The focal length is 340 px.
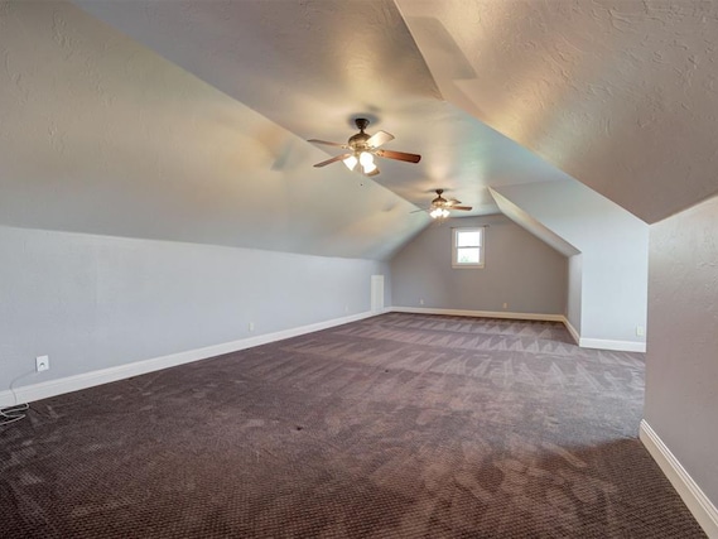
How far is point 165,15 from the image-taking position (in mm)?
1790

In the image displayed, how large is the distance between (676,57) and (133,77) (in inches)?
117

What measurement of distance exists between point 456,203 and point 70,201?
540 cm

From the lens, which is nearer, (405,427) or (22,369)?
(405,427)

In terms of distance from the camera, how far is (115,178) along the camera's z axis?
3066 mm

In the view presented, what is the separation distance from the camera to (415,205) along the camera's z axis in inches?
271

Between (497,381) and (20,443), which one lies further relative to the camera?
(497,381)

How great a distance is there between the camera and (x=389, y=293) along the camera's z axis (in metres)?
9.88

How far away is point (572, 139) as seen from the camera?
188 centimetres

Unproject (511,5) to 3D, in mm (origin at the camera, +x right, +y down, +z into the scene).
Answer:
(543, -936, 1188)

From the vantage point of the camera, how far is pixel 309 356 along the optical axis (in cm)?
471

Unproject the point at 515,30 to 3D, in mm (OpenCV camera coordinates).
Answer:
(613, -933, 1310)

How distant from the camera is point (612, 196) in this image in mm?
2265

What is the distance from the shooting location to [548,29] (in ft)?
3.98

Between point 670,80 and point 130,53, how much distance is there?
2.86 meters

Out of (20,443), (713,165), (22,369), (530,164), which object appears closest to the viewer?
(713,165)

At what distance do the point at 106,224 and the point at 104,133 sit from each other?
1.20 meters

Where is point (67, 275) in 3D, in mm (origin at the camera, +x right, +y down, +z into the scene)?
(-2867, 62, 3321)

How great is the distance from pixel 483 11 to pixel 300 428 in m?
2.68

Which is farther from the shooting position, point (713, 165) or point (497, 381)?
point (497, 381)

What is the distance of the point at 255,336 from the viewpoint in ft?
17.7

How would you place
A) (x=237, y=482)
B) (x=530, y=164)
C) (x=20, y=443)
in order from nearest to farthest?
(x=237, y=482) < (x=20, y=443) < (x=530, y=164)

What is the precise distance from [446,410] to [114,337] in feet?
11.6
